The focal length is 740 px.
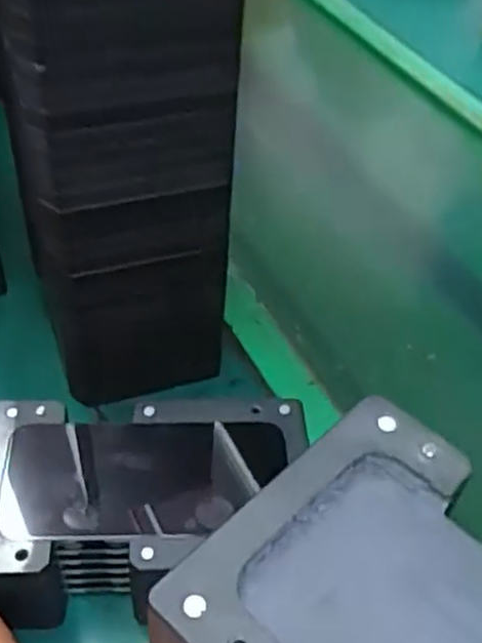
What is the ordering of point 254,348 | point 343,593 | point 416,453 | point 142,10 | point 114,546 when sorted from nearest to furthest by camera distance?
point 343,593 → point 416,453 → point 142,10 → point 114,546 → point 254,348

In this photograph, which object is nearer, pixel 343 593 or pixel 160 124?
pixel 343 593

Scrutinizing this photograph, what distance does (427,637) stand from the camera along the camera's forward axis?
21.1 centimetres

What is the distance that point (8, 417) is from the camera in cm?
43.6

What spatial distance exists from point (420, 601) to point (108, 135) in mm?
276

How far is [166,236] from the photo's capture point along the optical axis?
45.5cm

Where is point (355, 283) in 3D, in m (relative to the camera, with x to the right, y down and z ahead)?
(0.110, -0.036, 0.724)

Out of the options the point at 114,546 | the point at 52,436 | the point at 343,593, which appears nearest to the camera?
the point at 343,593

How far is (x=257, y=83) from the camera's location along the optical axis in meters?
0.985

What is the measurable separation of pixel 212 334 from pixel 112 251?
4.11 inches

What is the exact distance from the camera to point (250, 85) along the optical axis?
0.981m

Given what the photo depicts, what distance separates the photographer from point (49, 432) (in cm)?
43.2

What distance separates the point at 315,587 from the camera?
221mm

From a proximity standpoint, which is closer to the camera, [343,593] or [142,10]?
[343,593]

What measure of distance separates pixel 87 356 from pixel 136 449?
0.301 ft

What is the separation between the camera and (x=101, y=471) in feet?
1.358

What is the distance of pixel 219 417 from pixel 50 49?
22.4cm

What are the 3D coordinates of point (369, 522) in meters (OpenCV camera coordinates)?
(0.041, 0.065, 0.238)

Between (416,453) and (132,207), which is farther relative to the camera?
(132,207)

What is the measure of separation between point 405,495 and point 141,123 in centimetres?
24.2

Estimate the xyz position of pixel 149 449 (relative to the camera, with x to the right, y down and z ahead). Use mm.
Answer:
(-53, 74, 425)

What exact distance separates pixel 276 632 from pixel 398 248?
1.840ft

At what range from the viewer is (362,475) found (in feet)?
0.813
